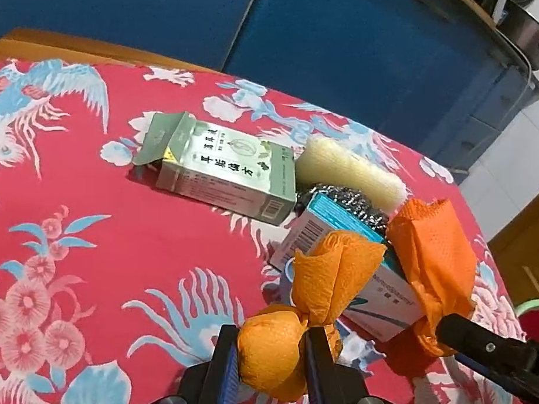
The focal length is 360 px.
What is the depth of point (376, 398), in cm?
7.9
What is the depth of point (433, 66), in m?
0.751
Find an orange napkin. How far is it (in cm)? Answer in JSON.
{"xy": [343, 260], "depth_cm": 12.7}
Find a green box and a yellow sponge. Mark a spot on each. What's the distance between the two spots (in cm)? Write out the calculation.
Green box: at (233, 170), depth ≈ 21.7 cm
Yellow sponge: at (328, 162), depth ≈ 23.7 cm
Difference across the image ≈ 6.2 cm
Depth difference = 23.7 − 21.7 = 2.0 cm
Straight-line distance = √(difference across the image² + depth difference²) = √(6.2² + 2.0²) = 6.5 cm
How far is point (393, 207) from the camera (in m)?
0.253
